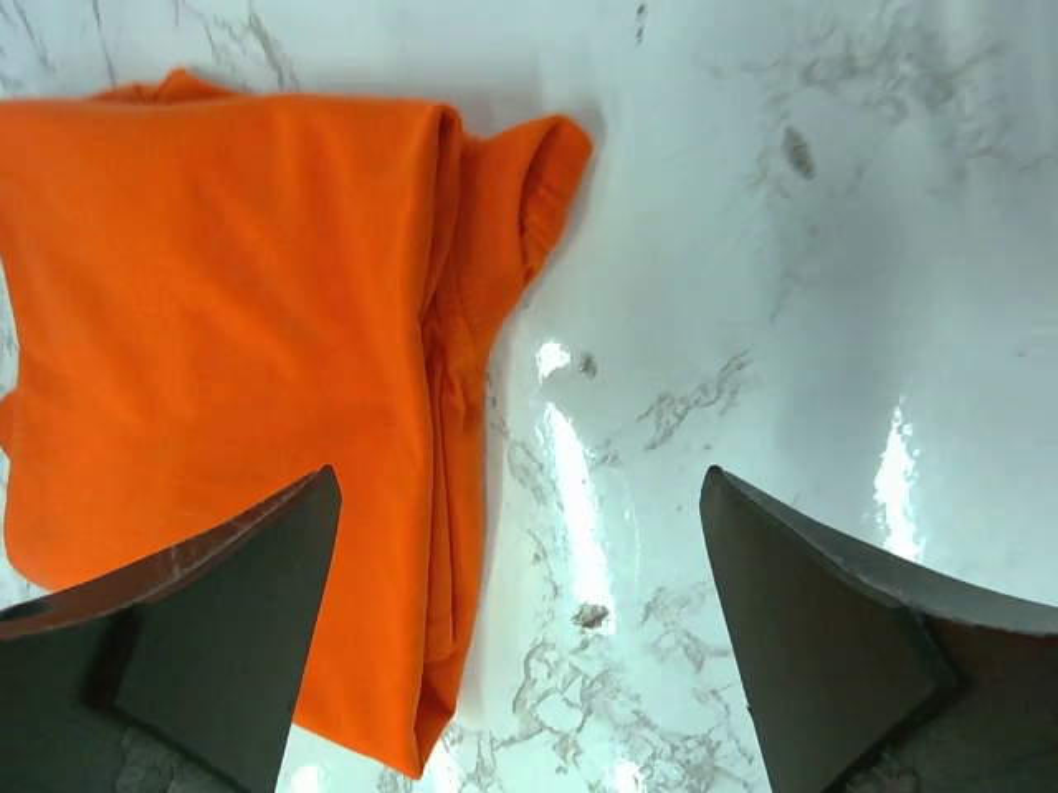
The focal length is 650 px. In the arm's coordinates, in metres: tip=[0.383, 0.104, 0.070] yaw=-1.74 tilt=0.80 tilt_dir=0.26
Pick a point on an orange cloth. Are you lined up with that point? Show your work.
Orange cloth: at (266, 288)
Where the gripper would land if lowered straight down: (590, 438)
Error right in the picture: about -0.095 m
Error up in the picture: about 0.047 m
Picture right, in the arm's axes = (cos(yaw), sin(yaw)) = (cos(-1.74), sin(-1.74)) = (-0.168, -0.986)
Picture up, in the arm's axes = (-sin(yaw), cos(yaw)) = (0.986, -0.168)
Move = error right * picture right + error up * picture up = -0.095 * (-0.168, -0.986) + 0.047 * (0.986, -0.168) = (0.062, 0.086) m
Goal = tip + move = (0.383, 0.104) + (0.062, 0.086) = (0.445, 0.190) m
Distance to move = sqrt(0.062^2 + 0.086^2) = 0.106 m
Lined up (within 0.02 m)? 0.106 >= 0.02, so no
